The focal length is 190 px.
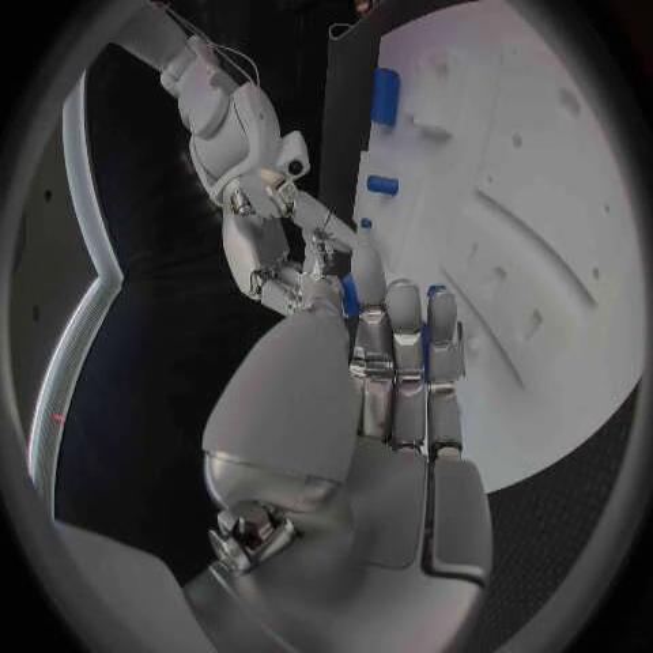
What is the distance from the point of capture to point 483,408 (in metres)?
0.12

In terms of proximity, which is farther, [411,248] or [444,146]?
[411,248]

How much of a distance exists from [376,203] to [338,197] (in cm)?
22.2

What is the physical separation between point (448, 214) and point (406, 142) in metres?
0.10

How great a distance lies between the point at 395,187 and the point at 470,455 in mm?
245

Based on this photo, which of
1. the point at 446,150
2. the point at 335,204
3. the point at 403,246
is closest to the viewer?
the point at 446,150

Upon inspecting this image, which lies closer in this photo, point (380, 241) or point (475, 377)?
point (475, 377)

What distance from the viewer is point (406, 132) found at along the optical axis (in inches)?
6.30

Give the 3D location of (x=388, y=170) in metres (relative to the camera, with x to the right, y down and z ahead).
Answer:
(0.077, -0.163, 0.200)

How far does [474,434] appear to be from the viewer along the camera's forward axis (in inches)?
5.18

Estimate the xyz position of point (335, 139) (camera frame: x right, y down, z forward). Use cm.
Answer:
(1.6, -38.5, 37.8)

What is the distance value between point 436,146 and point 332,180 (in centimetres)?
36.5

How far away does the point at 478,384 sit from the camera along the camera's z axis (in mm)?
129

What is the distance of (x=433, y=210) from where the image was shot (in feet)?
0.50

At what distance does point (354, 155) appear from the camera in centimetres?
30.6

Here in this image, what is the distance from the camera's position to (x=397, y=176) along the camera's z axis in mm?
183

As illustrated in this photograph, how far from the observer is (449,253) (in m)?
0.14

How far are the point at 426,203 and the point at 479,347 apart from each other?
0.13 metres

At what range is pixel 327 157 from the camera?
1.473 ft

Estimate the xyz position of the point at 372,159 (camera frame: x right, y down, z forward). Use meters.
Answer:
(0.065, -0.204, 0.231)

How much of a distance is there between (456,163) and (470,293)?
0.09m

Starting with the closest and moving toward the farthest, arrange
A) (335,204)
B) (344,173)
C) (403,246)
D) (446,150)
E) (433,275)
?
(446,150)
(433,275)
(403,246)
(344,173)
(335,204)

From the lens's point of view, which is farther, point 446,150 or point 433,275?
point 433,275
